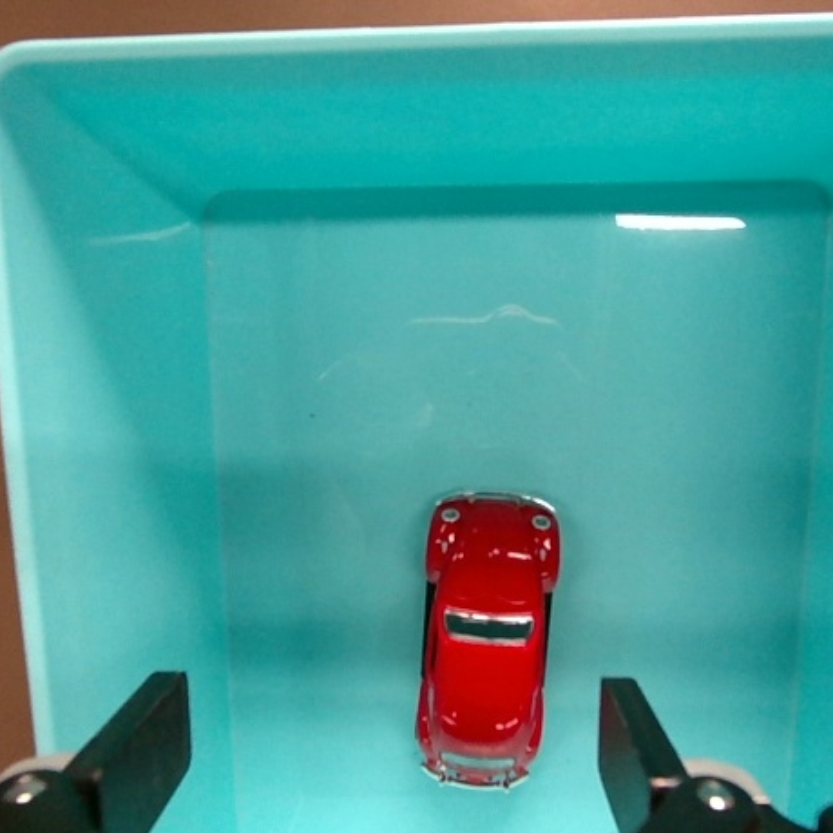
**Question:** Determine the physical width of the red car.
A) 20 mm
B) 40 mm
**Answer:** B

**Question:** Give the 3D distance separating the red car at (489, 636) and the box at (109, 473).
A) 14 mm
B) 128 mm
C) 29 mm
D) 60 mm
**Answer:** B

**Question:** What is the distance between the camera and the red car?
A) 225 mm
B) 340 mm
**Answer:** A

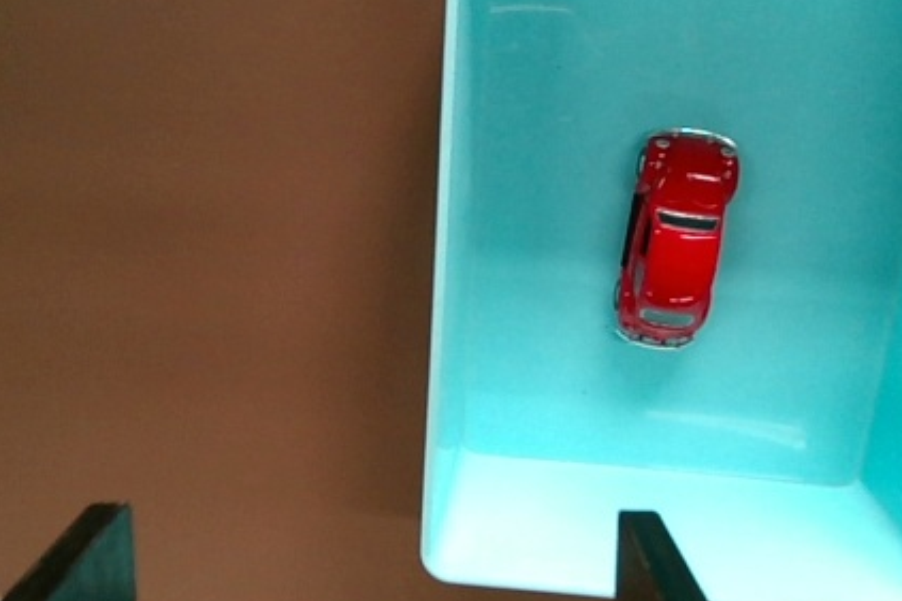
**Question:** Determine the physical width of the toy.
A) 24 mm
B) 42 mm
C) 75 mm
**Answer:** B

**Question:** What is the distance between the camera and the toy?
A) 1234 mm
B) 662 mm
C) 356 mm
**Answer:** C

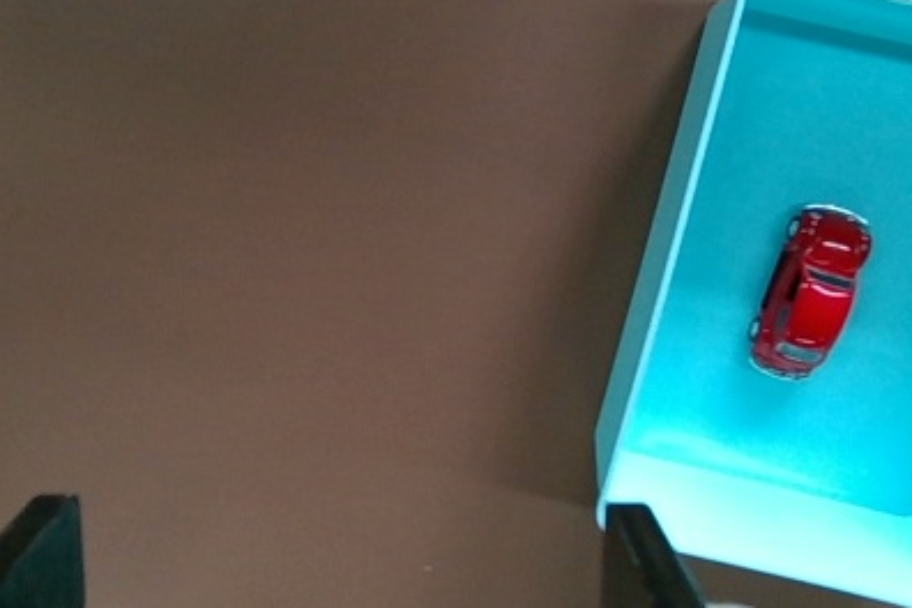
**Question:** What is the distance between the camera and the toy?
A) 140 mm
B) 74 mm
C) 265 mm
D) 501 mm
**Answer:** D

